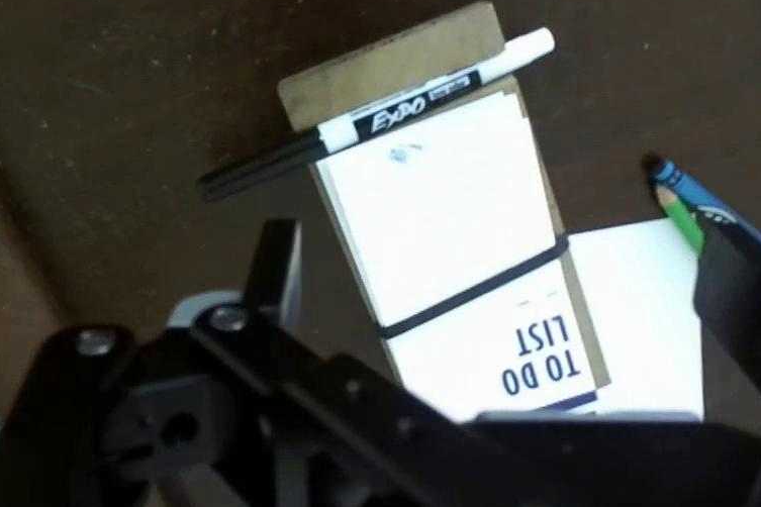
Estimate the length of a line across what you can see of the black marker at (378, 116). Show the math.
True size ≈ 13.9 cm
Opposite edges: (201, 194), (552, 41)
Apparent size = √((552 - 201)² + (194 - 41)²) = 383 px
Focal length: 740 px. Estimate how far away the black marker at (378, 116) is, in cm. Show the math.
Distance from the camera = focal length × true size / apparent size = 740 × 13.9 / 383 = 26.9 cm
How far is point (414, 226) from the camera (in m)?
0.27
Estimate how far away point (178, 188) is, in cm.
28.2
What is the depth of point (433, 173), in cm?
26.6
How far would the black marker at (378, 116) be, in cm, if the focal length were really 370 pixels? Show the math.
Distance from the camera = focal length × true size / apparent size = 370 × 13.9 / 383 = 13.4 cm
